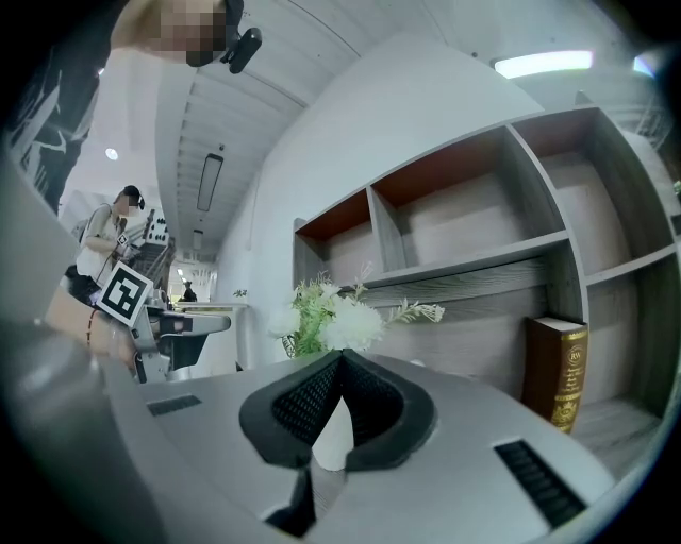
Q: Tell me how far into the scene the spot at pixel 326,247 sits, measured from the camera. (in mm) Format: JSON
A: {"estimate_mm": 609}
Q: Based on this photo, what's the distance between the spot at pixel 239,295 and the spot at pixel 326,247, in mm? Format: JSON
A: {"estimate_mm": 1097}
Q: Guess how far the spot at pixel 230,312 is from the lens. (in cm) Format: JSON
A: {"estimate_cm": 81.0}
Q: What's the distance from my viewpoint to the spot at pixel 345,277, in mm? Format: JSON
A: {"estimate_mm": 527}
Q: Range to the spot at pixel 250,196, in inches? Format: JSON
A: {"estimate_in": 70.6}
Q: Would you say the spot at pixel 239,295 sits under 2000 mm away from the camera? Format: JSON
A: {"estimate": true}
